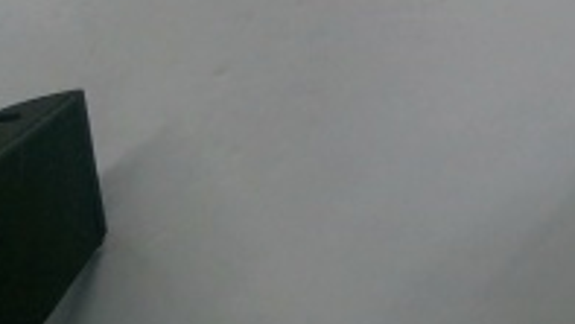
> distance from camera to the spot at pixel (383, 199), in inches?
The spot at pixel (383, 199) lies at roughly 3.9 inches from the camera.
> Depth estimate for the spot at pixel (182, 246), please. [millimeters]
Along the camera's viewing axis, the spot at pixel (182, 246) is 101 millimeters out.
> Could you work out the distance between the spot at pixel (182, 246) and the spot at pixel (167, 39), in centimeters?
Measured in 3D, the distance from the spot at pixel (182, 246) to the spot at pixel (167, 39) is 3.8 centimeters.
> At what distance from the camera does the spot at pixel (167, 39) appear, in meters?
From the viewpoint of this photo, the spot at pixel (167, 39) is 0.115 meters away.
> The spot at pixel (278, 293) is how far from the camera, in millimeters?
Along the camera's viewing axis, the spot at pixel (278, 293) is 97 millimeters out.
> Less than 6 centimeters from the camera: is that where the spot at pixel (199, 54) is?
no
